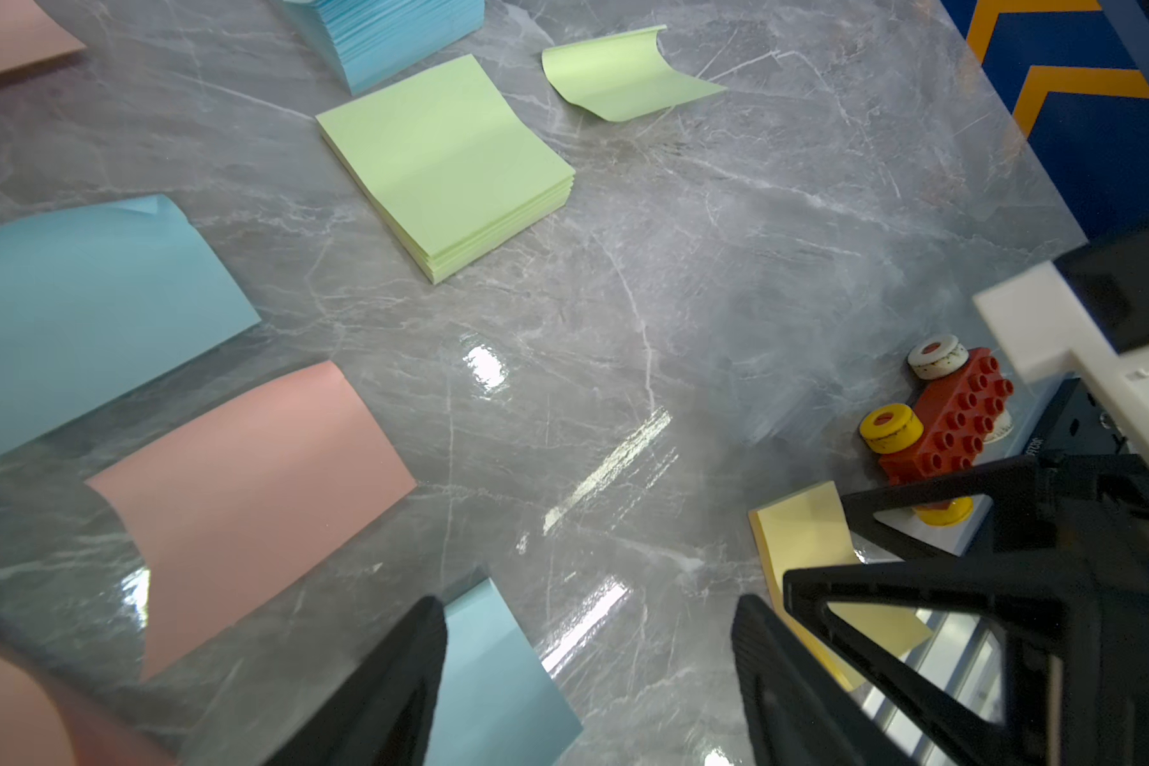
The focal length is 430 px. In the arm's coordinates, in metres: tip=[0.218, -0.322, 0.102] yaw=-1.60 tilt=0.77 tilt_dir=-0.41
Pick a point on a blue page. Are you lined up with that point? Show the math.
Blue page: pixel (118, 296)
Spot straight below the gripper: (519, 558)
Offset right in the image ≈ -0.140 m
Offset up in the image ≈ 0.086 m
Image right, in the arm's axes = (cos(yaw), sin(yaw)) = (cos(-1.60), sin(-1.60)) = (-0.029, -1.000)
Image up, in the arm's axes = (-sin(yaw), cos(yaw)) = (1.000, -0.029)
Move = offset right × image right + offset up × image up = -0.140 × (-0.029, -1.000) + 0.086 × (1.000, -0.029) = (0.090, 0.138) m
Target = tip + move = (0.218, -0.322) + (0.090, 0.138) = (0.308, -0.184) m
Length of the move = √(0.090² + 0.138²) = 0.165 m
Lined up (within 0.02 m)? 0.165 ≥ 0.02, so no
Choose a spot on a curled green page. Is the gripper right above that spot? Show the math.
Curled green page: pixel (612, 73)
Spot straight below the gripper: (519, 558)
Offset right in the image ≈ 0.042 m
Offset up in the image ≈ 0.233 m
Image right, in the arm's axes = (cos(yaw), sin(yaw)) = (cos(-1.60), sin(-1.60)) = (-0.029, -1.000)
Image up, in the arm's axes = (-sin(yaw), cos(yaw)) = (1.000, -0.029)
Move = offset right × image right + offset up × image up = 0.042 × (-0.029, -1.000) + 0.233 × (1.000, -0.029) = (0.232, -0.049) m
Target = tip + move = (0.218, -0.322) + (0.232, -0.049) = (0.450, -0.371) m
Length of the move = √(0.232² + (-0.049)²) = 0.237 m
Lined up (within 0.02 m)? 0.237 ≥ 0.02, so no
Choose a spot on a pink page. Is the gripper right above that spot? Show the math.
Pink page: pixel (246, 496)
Spot straight below the gripper: (519, 558)
Offset right in the image ≈ -0.096 m
Offset up in the image ≈ 0.024 m
Image right, in the arm's axes = (cos(yaw), sin(yaw)) = (cos(-1.60), sin(-1.60)) = (-0.029, -1.000)
Image up, in the arm's axes = (-sin(yaw), cos(yaw)) = (1.000, -0.029)
Move = offset right × image right + offset up × image up = -0.096 × (-0.029, -1.000) + 0.024 × (1.000, -0.029) = (0.027, 0.095) m
Target = tip + move = (0.218, -0.322) + (0.027, 0.095) = (0.245, -0.227) m
Length of the move = √(0.027² + 0.095²) = 0.099 m
Lined up (within 0.02 m)? 0.099 ≥ 0.02, so no
